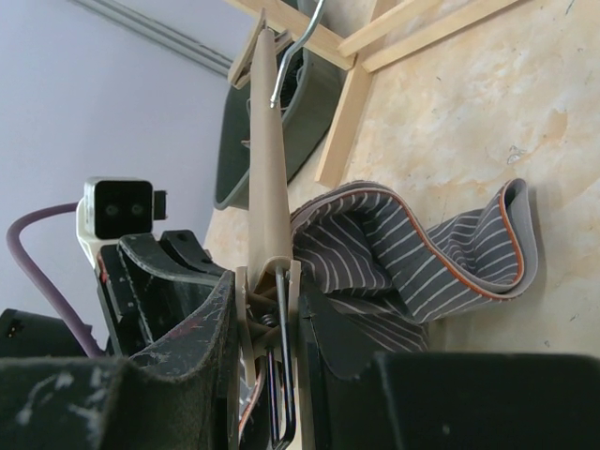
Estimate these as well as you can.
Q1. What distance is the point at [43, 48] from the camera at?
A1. 75.0 cm

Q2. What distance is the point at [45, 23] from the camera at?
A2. 75.7 cm

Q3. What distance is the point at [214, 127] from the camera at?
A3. 90.5 cm

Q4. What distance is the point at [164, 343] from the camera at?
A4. 8.4 cm

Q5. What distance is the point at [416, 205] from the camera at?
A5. 30.9 cm

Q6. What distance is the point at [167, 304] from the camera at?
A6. 23.5 cm

